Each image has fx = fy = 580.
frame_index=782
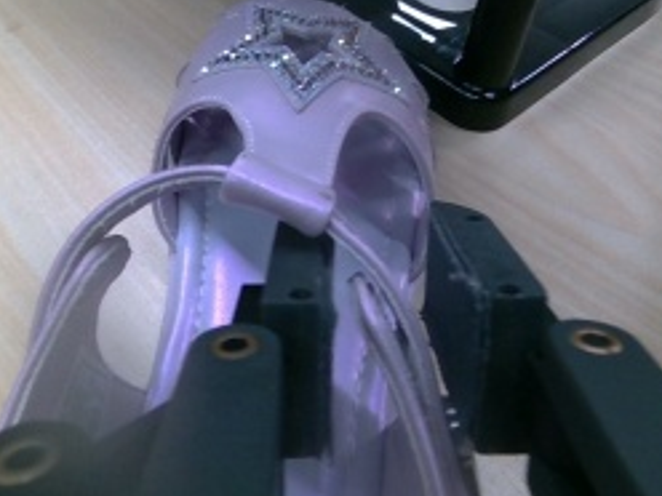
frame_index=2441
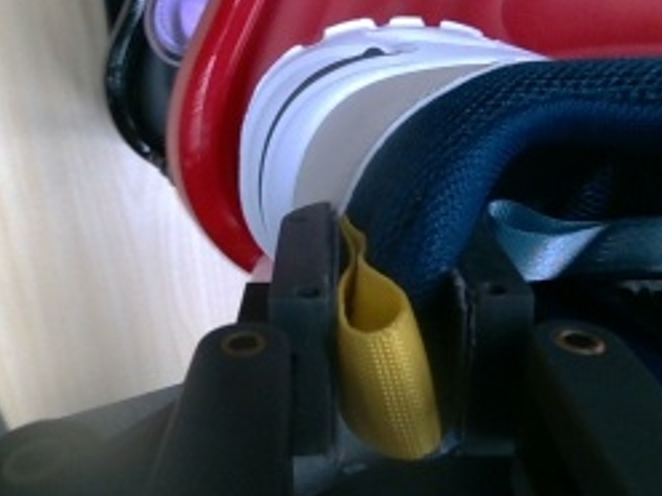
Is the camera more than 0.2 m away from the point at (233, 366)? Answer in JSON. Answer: {"value": false}
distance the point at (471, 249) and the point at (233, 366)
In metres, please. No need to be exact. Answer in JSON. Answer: {"value_m": 0.04}
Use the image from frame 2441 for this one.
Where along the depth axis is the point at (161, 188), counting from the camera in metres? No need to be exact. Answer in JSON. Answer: {"value_m": 0.50}
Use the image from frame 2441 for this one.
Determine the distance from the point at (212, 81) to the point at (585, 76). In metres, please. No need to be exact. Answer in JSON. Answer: {"value_m": 0.13}
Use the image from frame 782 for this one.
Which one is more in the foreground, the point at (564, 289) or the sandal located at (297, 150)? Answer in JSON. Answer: {"value": "sandal located at (297, 150)"}
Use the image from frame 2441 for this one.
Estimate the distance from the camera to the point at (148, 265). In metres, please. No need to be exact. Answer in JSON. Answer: {"value_m": 0.52}
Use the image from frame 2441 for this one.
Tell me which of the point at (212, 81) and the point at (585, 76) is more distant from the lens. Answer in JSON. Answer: {"value": "point at (212, 81)"}
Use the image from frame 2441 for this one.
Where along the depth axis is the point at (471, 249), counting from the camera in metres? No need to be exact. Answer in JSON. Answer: {"value_m": 0.09}
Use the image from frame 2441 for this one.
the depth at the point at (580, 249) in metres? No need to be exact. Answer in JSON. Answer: {"value_m": 0.11}
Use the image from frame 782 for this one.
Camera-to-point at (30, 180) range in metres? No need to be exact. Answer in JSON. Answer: {"value_m": 0.17}
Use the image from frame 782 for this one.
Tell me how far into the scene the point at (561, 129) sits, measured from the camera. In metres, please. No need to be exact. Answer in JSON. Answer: {"value_m": 0.19}
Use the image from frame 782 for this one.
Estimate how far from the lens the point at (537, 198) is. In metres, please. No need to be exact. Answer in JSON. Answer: {"value_m": 0.17}
